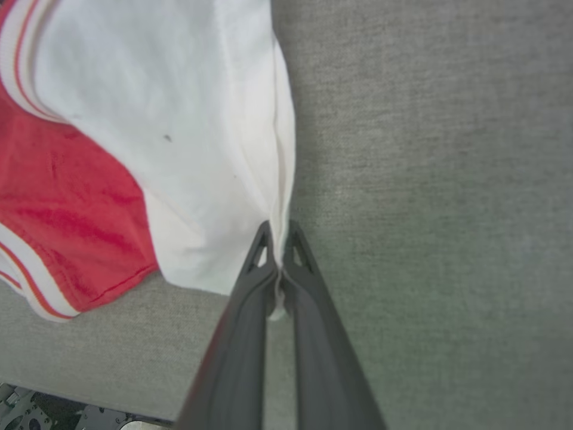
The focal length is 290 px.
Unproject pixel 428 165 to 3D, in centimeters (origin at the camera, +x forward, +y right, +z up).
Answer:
(10.5, 5.1, 1.8)

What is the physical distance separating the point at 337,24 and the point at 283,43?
2.1 cm

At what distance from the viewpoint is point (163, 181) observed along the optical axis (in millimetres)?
102

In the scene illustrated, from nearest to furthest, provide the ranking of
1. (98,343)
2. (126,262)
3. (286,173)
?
(286,173) → (126,262) → (98,343)

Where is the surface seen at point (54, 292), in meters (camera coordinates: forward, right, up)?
(0.130, -0.108, -0.036)

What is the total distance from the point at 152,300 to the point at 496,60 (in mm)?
166

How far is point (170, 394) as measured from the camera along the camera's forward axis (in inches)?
5.42

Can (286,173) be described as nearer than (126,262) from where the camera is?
Yes

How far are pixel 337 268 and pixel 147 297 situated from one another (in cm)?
8.8

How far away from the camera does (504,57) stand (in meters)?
0.098

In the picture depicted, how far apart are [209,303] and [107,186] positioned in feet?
0.218

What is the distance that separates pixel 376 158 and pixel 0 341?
0.763 feet

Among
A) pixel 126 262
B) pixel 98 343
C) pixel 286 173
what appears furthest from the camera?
pixel 98 343

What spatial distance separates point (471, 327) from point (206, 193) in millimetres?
106

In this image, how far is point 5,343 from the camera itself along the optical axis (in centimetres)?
16.1

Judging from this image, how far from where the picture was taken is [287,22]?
0.363 feet

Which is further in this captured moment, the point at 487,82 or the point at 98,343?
the point at 98,343

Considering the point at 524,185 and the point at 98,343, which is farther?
the point at 98,343

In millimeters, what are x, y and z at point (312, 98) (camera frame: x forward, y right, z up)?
(111, 10, 45)

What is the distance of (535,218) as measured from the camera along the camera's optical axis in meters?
0.099

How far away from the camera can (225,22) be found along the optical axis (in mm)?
99

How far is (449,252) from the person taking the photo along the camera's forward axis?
4.14 inches

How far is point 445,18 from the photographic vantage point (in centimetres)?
10.1
